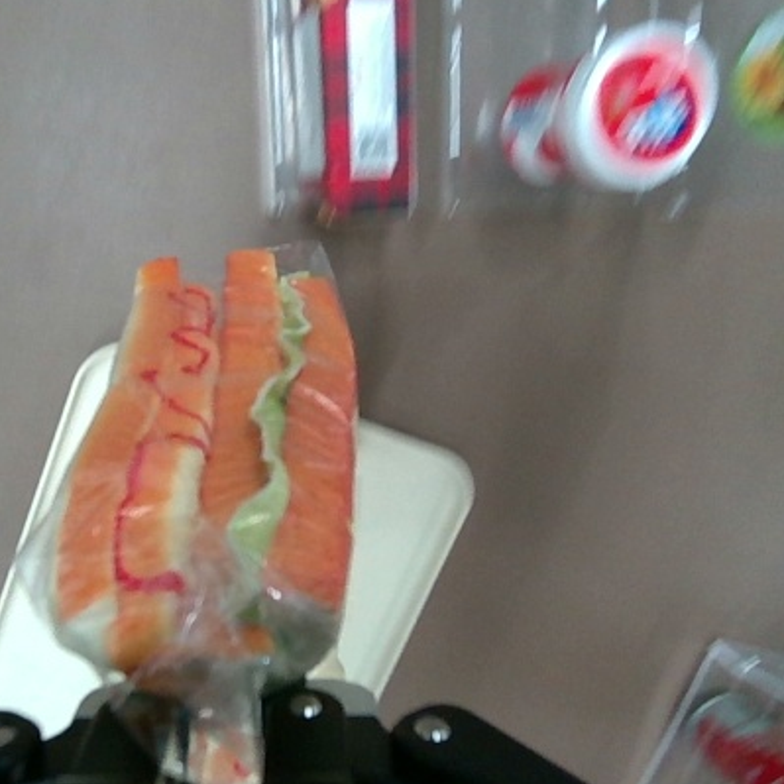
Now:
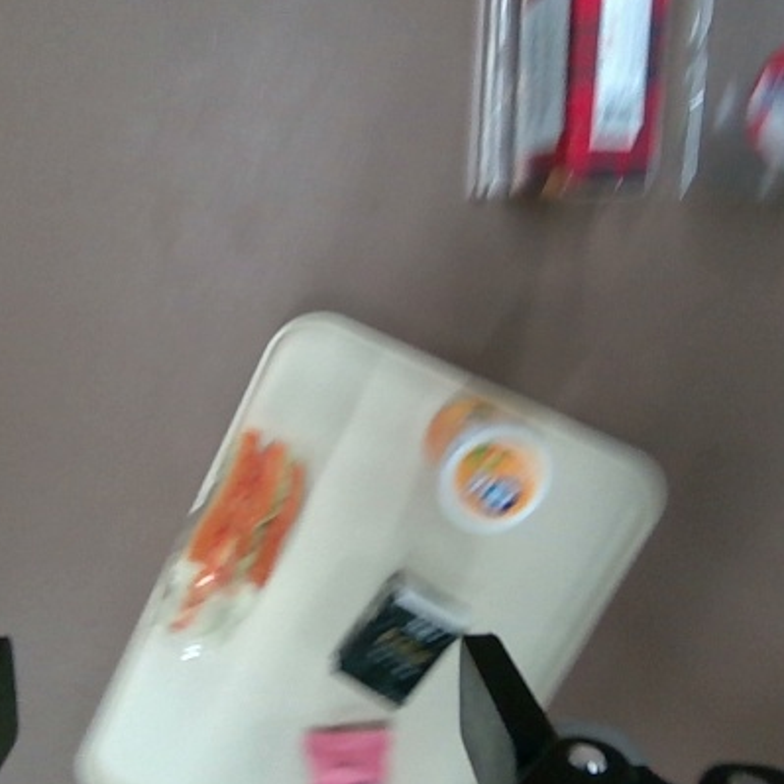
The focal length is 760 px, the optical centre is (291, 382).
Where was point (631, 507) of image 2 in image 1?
[448, 498]
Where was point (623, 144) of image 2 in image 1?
[383, 174]
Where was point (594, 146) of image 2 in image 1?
[354, 178]
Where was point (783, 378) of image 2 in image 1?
[574, 365]
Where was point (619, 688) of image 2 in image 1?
[453, 662]
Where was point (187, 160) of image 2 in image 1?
out of view
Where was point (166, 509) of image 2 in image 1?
out of view
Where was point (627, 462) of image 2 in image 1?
[440, 456]
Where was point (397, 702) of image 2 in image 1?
hidden
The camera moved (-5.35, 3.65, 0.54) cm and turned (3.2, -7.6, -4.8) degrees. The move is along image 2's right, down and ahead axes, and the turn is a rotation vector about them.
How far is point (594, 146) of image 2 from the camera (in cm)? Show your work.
In image 1: (354, 178)
Lens distortion: small
Without the rotation = (354, 178) rotated by (-3.2, 7.6, 4.8) degrees = (471, 229)
Shift in x = 471 - 594 = -123 px
Pixels from centre = 471 - 291 = 180 px
Depth = (focal length * move right - pixels from centre * move ahead) / shift = (760 * (-5.35) - 180 * 0.54) / (-123) = (-4066 - 97.2) / (-123) = -4163.2 / (-123) = 33.8 cm
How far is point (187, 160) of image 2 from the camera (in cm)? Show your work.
In image 1: out of view, so can't triangulate
Estimated depth ~ 45.1 cm
